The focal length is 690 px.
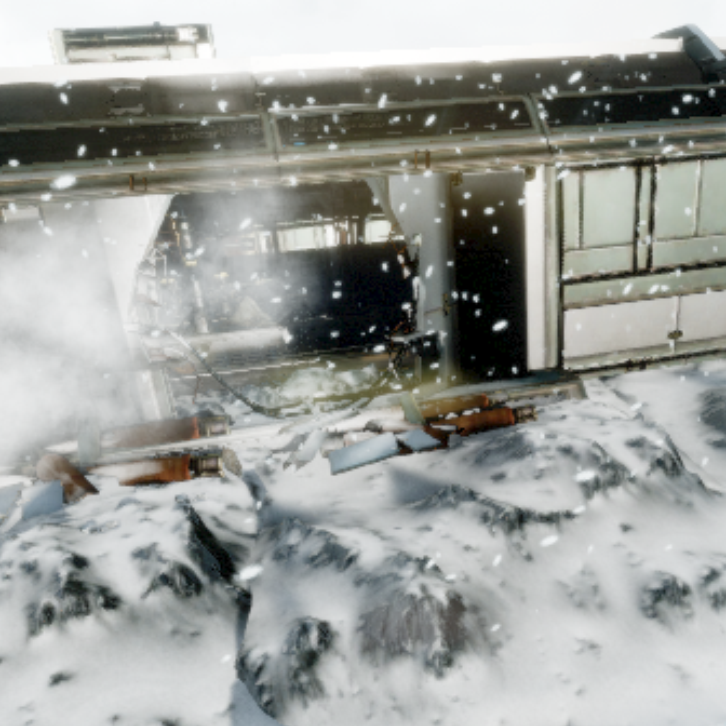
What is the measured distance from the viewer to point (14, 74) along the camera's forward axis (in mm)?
11058

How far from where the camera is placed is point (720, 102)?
457 inches

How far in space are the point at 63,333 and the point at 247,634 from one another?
506cm

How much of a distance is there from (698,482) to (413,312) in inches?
155

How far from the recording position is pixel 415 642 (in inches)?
194

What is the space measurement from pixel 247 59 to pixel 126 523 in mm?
7856

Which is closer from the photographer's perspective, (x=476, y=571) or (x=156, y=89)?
(x=476, y=571)

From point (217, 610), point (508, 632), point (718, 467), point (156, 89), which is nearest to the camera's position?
point (508, 632)

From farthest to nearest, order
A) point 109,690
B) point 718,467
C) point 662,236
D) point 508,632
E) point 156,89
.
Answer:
point 156,89
point 662,236
point 718,467
point 508,632
point 109,690

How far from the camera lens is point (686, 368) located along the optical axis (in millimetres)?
10151

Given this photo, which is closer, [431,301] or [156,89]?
[431,301]

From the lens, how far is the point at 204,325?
51.9ft

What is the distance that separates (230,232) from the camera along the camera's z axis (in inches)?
676

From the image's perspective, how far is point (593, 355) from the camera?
10.0 meters

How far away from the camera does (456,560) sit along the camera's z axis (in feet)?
18.7

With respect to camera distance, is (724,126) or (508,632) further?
(724,126)

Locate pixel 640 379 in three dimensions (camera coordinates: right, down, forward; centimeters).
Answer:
(405, 26, 989)

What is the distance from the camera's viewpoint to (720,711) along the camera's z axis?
4594mm

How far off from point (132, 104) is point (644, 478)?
335 inches

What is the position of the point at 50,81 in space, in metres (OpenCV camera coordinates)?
(-4.36, -3.83, 11.15)

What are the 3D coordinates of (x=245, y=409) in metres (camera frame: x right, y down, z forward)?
(-1.55, 0.68, 9.44)

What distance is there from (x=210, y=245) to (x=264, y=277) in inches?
79.4

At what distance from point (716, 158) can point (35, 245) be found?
876 centimetres
